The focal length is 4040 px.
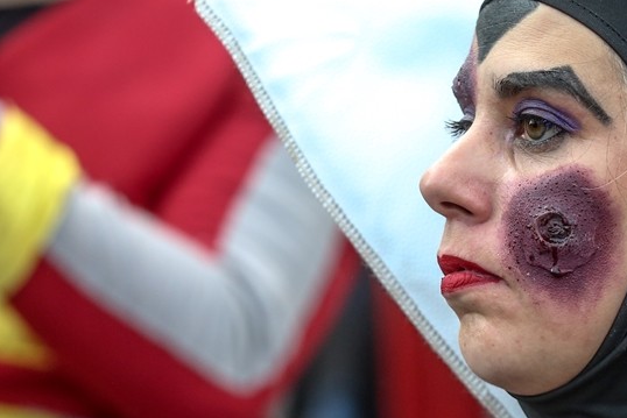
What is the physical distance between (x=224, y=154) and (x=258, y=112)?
9 cm

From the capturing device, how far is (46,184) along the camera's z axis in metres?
5.35

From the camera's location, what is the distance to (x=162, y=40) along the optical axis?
5.90 m

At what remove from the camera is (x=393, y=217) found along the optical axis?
3816 mm

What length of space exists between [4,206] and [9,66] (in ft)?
2.06

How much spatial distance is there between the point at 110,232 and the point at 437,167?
2042mm

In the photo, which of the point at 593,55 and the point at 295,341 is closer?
the point at 593,55

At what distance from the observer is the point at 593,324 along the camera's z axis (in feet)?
10.7

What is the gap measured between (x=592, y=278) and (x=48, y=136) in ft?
8.51

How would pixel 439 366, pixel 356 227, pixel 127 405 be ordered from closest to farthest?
pixel 356 227 < pixel 127 405 < pixel 439 366

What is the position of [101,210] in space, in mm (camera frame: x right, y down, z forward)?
(-281, 2, 5374)

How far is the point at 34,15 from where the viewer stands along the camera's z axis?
6015mm

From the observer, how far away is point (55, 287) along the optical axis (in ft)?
17.5

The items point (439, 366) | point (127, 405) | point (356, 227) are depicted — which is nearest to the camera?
point (356, 227)

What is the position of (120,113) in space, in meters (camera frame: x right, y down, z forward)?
(-0.28, -0.14, 5.78)

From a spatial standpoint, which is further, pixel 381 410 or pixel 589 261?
pixel 381 410

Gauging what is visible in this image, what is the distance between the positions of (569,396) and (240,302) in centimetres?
232

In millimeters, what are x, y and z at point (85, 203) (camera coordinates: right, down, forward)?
(-302, -8, 5362)

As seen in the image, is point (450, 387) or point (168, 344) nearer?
point (168, 344)

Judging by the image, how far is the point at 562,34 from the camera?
3.29 meters

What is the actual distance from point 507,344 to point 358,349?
4555 mm

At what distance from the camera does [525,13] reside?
3.34 m

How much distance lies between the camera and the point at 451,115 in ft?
12.4
